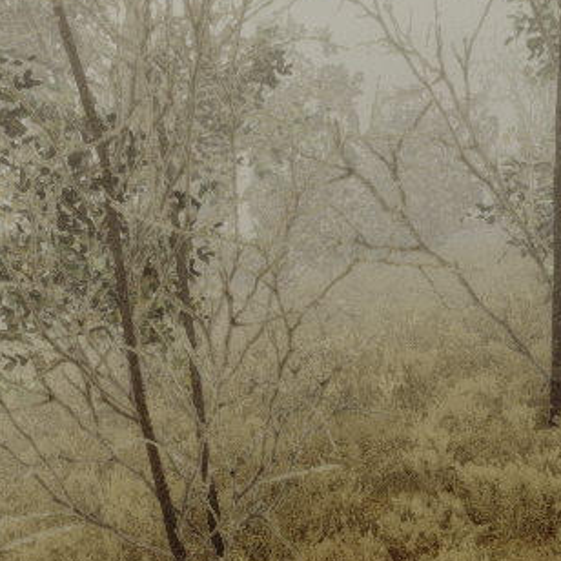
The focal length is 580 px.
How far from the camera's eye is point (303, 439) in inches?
176

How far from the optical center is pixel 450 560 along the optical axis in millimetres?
3817

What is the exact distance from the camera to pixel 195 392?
464 cm

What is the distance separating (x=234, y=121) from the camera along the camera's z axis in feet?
14.1

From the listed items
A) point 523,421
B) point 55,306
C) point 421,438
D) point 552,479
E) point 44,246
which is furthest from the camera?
point 44,246

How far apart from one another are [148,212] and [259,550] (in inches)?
105

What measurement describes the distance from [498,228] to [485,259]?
28.4 feet

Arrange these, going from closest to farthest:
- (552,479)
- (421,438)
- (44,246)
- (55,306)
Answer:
(55,306) → (552,479) → (421,438) → (44,246)

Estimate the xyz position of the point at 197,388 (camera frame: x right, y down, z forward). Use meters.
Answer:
(-0.68, 0.91, 4.64)

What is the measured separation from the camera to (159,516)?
4.66 meters

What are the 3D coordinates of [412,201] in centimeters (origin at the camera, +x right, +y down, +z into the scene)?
(426, -235, 1965)

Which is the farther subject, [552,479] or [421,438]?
[421,438]

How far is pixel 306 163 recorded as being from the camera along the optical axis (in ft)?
57.1

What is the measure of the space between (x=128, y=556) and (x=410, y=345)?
623cm

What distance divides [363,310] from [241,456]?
11.7 meters

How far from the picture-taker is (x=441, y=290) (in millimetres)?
14626

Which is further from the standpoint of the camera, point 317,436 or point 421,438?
point 317,436

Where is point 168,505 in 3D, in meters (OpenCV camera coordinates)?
(-0.80, 1.62, 3.93)

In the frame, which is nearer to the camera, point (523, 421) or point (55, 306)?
point (55, 306)

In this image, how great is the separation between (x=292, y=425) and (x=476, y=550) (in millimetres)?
3342

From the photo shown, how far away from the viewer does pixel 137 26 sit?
4.41 meters

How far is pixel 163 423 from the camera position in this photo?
7.68 meters
